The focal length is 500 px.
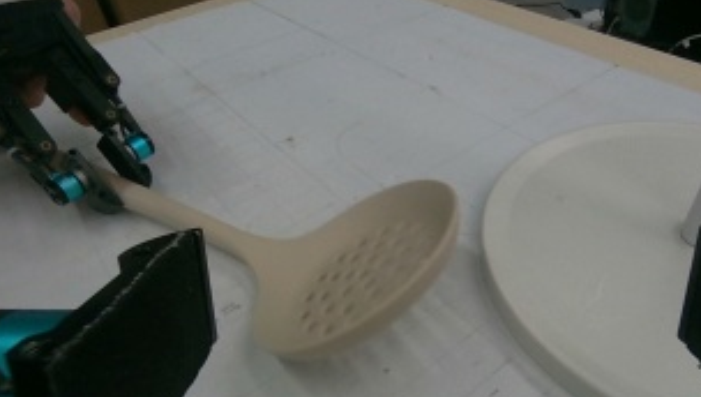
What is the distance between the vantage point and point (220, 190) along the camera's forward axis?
321 millimetres

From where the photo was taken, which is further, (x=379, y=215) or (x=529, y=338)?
(x=379, y=215)

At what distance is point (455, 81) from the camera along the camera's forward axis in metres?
0.393

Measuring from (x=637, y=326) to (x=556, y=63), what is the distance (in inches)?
10.53

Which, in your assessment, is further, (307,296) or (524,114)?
(524,114)

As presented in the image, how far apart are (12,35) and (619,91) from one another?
14.91 inches

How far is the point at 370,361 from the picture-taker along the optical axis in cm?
21.1

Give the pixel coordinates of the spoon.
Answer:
(363, 268)

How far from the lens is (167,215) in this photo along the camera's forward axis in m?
0.290

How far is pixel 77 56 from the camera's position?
30.7 centimetres

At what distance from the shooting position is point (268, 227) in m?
0.287

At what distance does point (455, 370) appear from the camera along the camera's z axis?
20.1 centimetres

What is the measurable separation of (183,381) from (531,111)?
0.319m

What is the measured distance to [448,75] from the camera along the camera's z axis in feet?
1.324

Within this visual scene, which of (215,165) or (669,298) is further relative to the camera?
(215,165)

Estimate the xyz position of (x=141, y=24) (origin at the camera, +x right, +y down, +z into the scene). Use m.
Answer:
(-0.245, -0.205, 0.624)

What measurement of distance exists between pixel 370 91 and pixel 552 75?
14.2 centimetres

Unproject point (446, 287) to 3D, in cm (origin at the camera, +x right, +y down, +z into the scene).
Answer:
(4.6, 4.3, 23.5)
